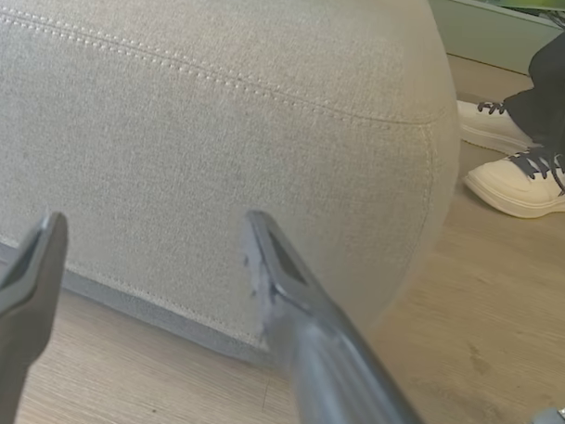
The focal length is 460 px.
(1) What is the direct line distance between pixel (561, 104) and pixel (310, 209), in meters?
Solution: 0.808 meters
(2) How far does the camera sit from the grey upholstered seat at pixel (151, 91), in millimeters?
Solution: 305 millimeters
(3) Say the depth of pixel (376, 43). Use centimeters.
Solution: 35.8 centimeters
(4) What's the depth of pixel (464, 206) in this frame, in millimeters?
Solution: 926 millimeters
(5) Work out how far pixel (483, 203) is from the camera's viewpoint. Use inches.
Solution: 37.3 inches
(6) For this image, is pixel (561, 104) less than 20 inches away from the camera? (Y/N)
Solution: N
